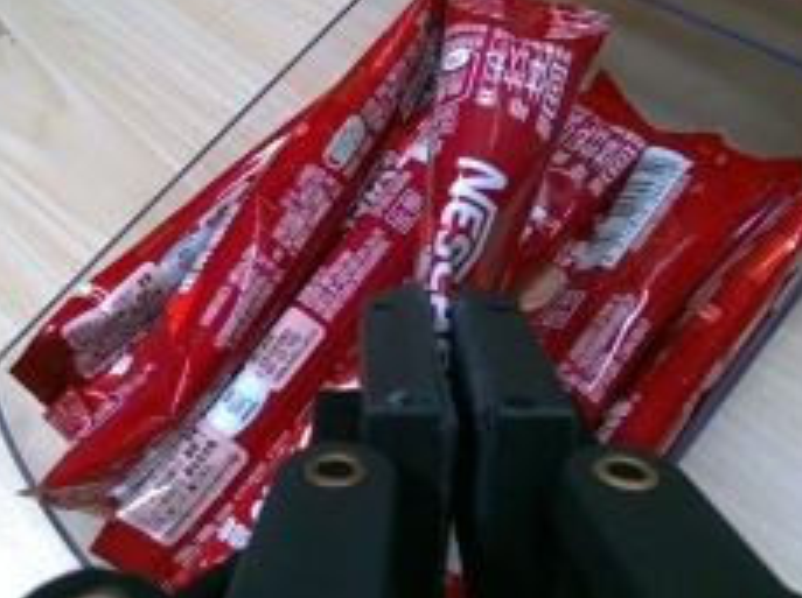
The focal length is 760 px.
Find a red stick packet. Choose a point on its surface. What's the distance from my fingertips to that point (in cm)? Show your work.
Where the fingertips would meet: at (419, 334), depth ≈ 11.2 cm
Red stick packet: at (677, 375), depth ≈ 13.4 cm
Ahead = object depth − fingertip depth = 13.4 − 11.2 = 2.2 cm
Right of the fingertips ≈ 4.7 cm
Down from the fingertips ≈ 0.9 cm
Total distance = √(ahead² + right² + down²) = √(2.2² + 4.7² + 0.9²) = 5.3 cm
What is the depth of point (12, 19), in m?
0.328
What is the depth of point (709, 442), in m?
0.199
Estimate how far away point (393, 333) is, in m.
0.090
